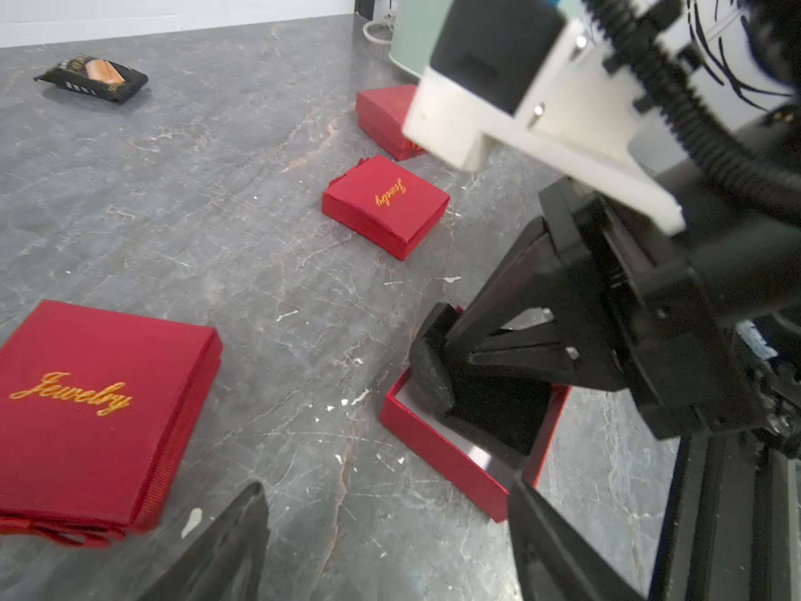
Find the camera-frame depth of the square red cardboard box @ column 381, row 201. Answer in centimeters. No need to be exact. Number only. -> 29
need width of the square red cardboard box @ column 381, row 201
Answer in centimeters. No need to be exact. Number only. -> 9
